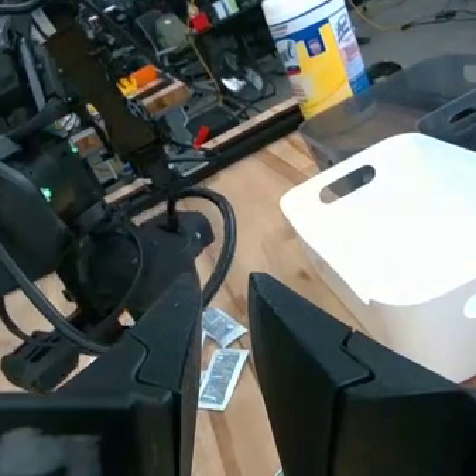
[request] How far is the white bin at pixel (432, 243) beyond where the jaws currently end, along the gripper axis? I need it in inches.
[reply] Around 10.4 in
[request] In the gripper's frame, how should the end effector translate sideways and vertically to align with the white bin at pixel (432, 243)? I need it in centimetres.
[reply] 19.5 cm right; 9.9 cm down
